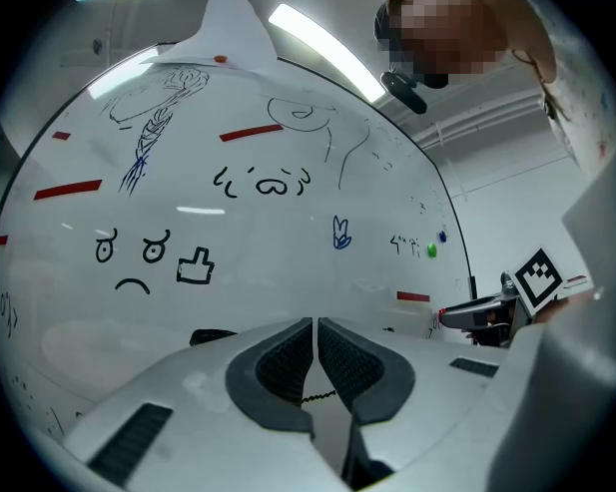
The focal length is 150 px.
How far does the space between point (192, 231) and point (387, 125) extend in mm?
592

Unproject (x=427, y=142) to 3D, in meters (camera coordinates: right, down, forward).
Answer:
(1.528, -1.335, 1.385)

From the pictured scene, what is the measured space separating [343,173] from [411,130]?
105.14 inches

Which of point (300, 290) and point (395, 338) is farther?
point (300, 290)

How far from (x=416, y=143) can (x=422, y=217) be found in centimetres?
207.9

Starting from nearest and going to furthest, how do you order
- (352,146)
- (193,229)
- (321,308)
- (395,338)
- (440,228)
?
(395,338), (193,229), (321,308), (352,146), (440,228)

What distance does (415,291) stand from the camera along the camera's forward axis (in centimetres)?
19.4

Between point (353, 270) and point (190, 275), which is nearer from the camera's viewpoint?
point (190, 275)

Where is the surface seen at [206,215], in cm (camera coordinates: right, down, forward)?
(-7.8, -2.4, 10.2)

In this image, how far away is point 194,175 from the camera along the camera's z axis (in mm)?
103

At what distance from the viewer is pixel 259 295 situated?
0.105 m

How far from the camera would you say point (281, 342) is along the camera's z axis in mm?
73

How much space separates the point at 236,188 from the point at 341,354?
14.6 cm

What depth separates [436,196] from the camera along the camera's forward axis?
1.296ft

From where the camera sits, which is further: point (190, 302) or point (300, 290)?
point (300, 290)

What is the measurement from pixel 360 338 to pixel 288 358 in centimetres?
4.3

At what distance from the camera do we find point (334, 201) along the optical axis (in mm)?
164

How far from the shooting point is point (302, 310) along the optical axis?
11.6cm

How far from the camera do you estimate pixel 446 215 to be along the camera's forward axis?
15.73 inches

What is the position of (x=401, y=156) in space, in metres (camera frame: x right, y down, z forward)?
(0.252, -0.243, 0.330)

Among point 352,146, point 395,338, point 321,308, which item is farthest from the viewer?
point 352,146

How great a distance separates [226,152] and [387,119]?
0.608 meters

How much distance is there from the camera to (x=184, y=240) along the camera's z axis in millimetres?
91
